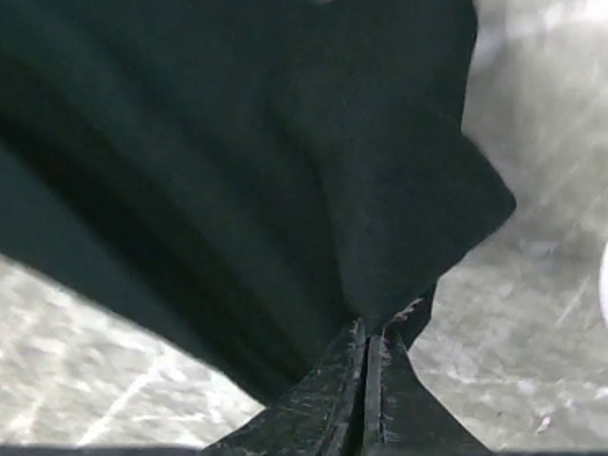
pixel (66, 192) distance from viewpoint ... 0.309 meters
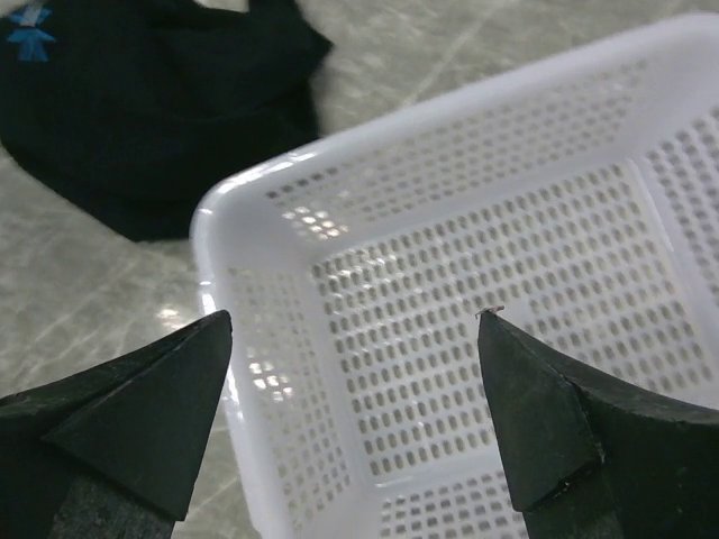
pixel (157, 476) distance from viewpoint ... 0.099 meters
